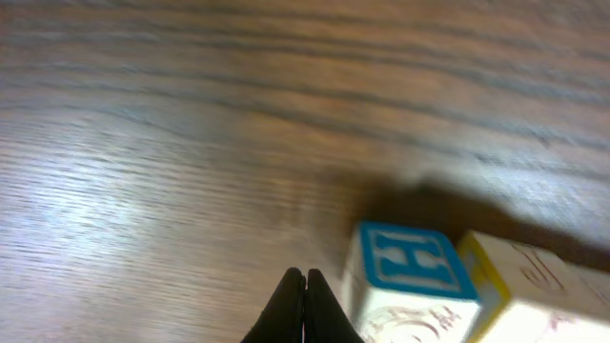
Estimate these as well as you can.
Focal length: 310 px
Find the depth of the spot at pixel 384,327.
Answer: I'd say 3.3 inches.
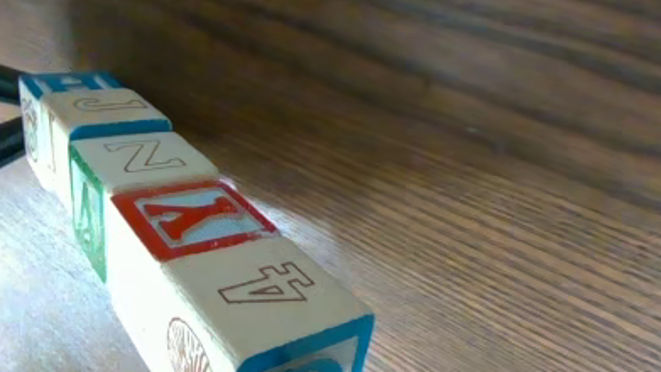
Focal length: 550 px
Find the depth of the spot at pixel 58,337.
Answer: I'd say 11.6 inches.
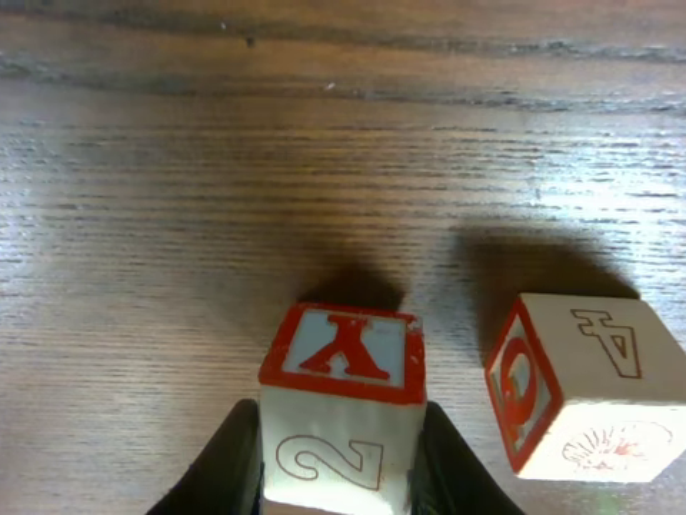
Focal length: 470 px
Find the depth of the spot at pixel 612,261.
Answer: I'd say 3.9 inches.
